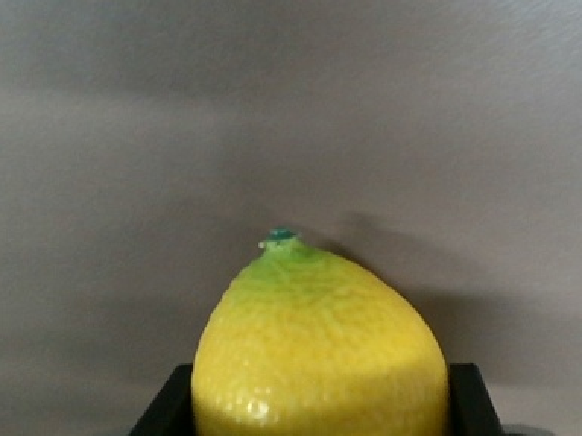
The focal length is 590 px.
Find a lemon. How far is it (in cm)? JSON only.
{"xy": [321, 374], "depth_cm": 12.0}
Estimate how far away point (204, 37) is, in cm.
14.3
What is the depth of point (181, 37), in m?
0.143
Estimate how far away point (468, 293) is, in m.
0.160
